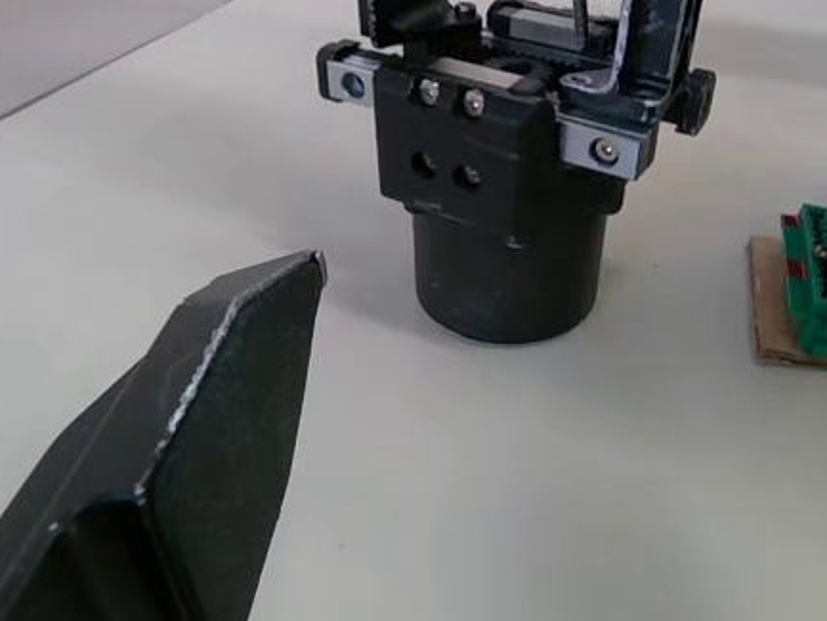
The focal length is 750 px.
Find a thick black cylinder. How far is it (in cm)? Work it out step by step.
Location: (489, 289)
Edge pixels: (417, 278), (598, 278)
Size in pixels = 598 - 417 = 181 px
True size ~ 4.5 cm
Depth = focal length * true size / size in pixels = 750 * 4.5 / 181 = 18.6 cm
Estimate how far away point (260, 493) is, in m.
0.077
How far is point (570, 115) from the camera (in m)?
0.143
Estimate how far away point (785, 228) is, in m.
0.207
